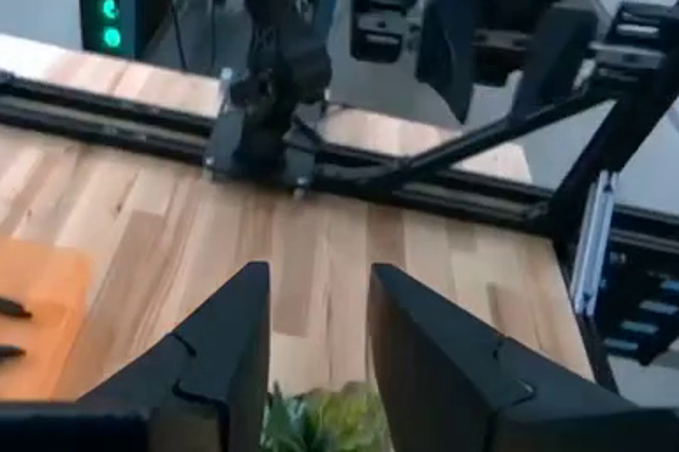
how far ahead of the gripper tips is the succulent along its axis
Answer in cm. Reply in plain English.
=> 18.4 cm or so.
